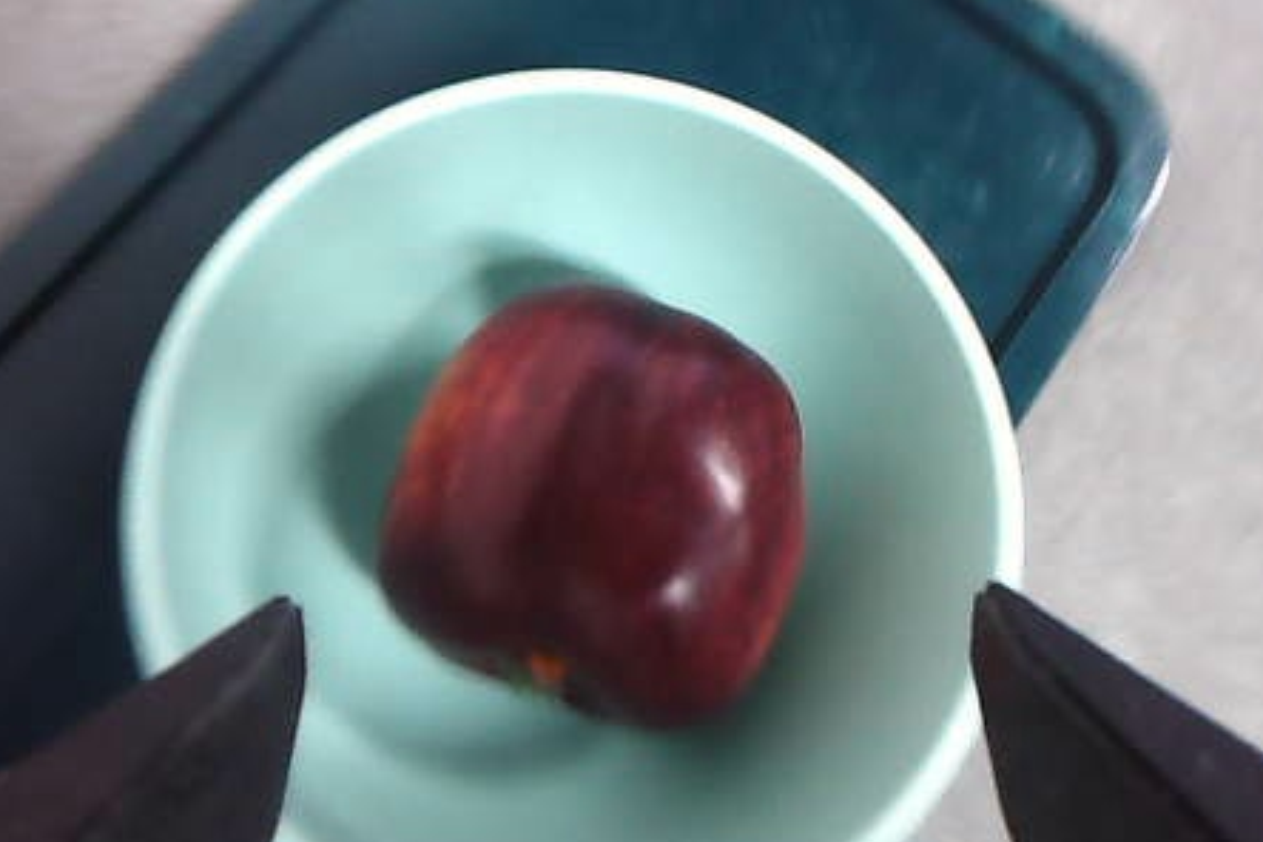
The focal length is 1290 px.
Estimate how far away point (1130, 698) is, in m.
0.10
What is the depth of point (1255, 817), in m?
0.08
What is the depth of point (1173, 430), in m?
0.26
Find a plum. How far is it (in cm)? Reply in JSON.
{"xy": [598, 502], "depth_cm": 18.6}
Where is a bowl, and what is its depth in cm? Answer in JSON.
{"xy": [228, 459], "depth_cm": 19.3}
